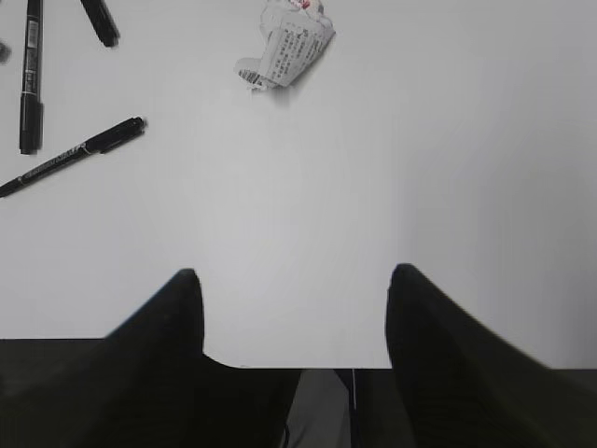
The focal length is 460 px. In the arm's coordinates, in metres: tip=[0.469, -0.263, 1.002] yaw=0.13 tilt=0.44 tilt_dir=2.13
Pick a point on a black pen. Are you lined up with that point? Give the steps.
Black pen: at (125, 131)
Where the gripper would land: (347, 232)
Gap right in the picture: about -0.169 m
Gap up in the picture: about 0.077 m
Picture right, in the arm's axes = (cos(yaw), sin(yaw)) = (cos(0.13), sin(0.13)) = (0.992, 0.130)
Picture up, in the arm's axes = (-sin(yaw), cos(yaw)) = (-0.130, 0.992)
Move = gap right * picture right + gap up * picture up = -0.169 * (0.992, 0.130) + 0.077 * (-0.130, 0.992) = (-0.178, 0.054) m
New position = tip + move = (0.469, -0.263) + (-0.178, 0.054) = (0.291, -0.209) m
Length of the move = sqrt((-0.178)^2 + 0.054^2) = 0.186 m
Lined up (within 0.02 m)? 0.186 >= 0.02, so no
